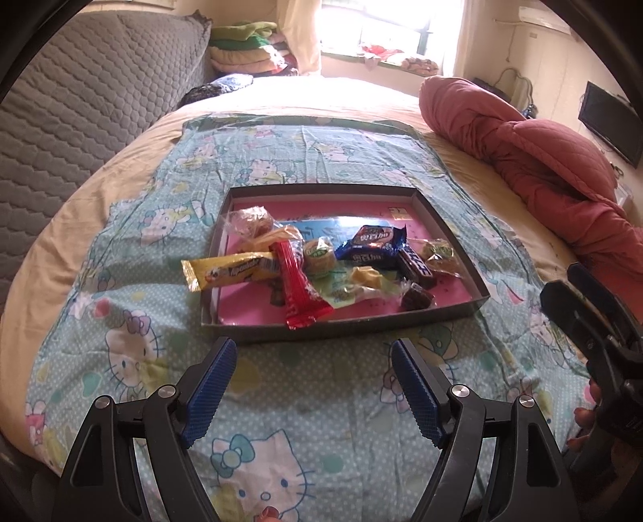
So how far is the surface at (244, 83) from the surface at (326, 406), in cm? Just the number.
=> 146.9
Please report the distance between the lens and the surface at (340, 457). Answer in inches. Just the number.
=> 6.1
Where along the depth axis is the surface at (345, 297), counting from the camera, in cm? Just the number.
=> 23.1
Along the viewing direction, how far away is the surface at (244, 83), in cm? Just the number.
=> 100.5
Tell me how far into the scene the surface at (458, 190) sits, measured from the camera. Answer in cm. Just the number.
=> 46.7
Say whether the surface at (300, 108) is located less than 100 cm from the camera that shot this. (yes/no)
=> yes
